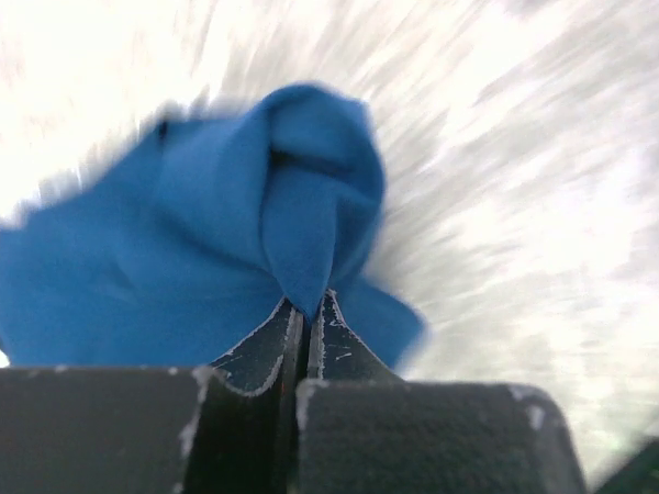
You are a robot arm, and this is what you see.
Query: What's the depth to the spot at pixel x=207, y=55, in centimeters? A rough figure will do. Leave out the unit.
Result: 28
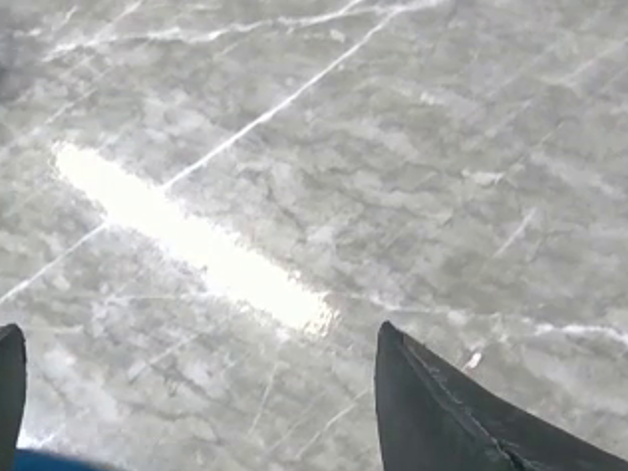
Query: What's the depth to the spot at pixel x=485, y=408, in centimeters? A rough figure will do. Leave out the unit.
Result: 10
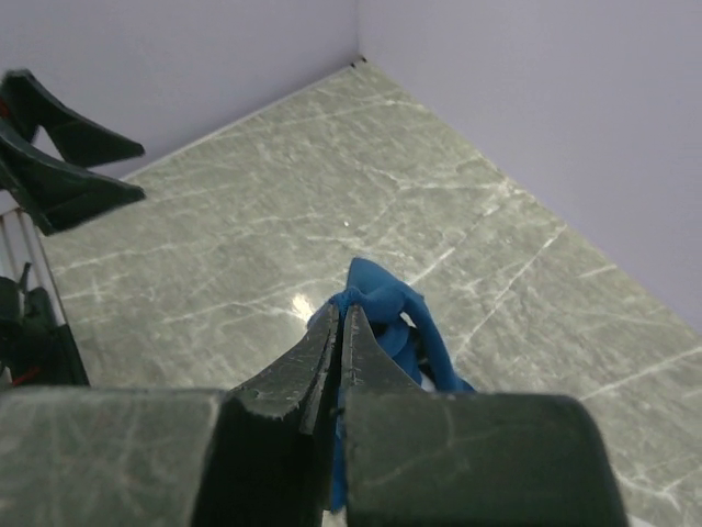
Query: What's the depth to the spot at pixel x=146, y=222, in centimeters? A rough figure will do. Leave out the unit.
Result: 72
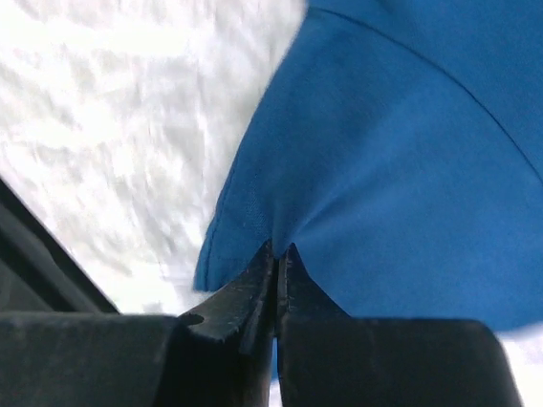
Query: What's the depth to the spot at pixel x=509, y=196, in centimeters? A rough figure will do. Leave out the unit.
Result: 14
